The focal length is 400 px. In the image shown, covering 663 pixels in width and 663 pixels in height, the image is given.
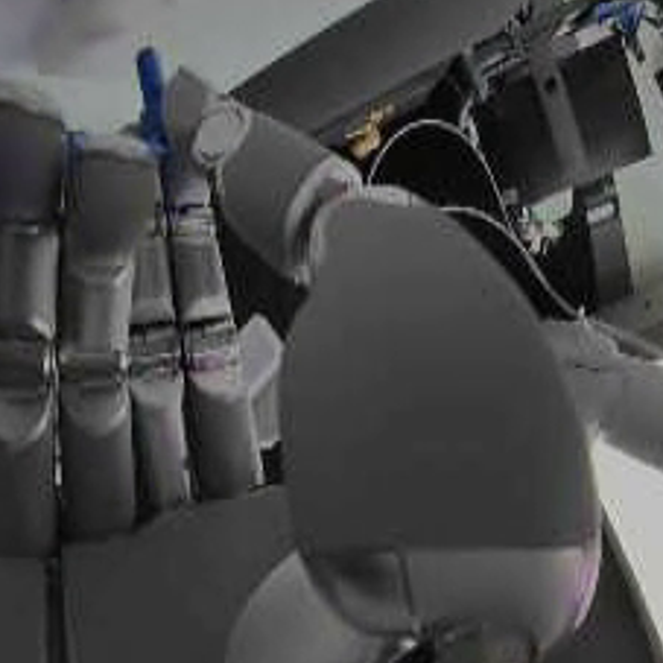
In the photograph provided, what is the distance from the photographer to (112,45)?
4.27 inches

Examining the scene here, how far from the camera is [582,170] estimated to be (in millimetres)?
1005

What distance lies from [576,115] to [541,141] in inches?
4.84

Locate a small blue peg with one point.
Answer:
(153, 97)

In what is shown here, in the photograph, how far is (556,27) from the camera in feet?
2.795

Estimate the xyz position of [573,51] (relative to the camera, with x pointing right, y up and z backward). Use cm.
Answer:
(73.2, 60.7, -91.2)

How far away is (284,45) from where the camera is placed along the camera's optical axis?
0.205 meters

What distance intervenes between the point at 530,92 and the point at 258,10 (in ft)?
3.753

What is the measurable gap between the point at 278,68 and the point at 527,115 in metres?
1.051

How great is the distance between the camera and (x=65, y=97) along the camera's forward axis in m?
0.119

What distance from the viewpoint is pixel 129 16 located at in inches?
3.92

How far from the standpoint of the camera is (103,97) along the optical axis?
0.455ft

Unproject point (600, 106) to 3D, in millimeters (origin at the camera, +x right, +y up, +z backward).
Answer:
(780, 466, -905)

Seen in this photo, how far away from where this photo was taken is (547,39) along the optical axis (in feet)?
2.957

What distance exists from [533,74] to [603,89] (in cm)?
20.7
